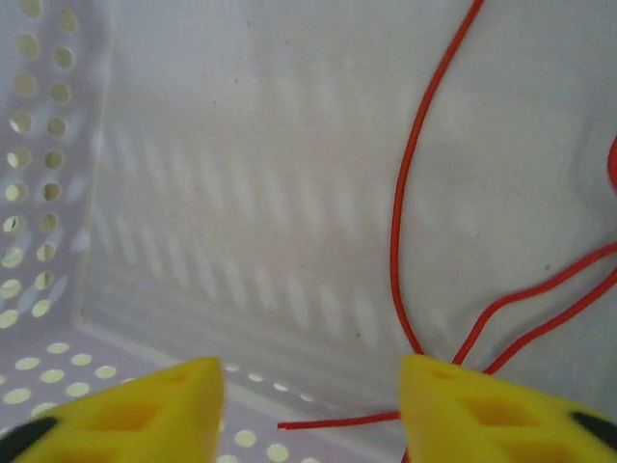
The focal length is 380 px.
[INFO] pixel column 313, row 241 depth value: 0.160 m
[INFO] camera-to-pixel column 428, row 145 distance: 0.141 m
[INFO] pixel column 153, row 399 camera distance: 0.071 m
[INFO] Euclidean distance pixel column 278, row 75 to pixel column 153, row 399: 0.128 m
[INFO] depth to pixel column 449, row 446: 0.063 m
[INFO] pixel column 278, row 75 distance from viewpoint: 0.154 m
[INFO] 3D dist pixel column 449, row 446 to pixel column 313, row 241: 0.104 m
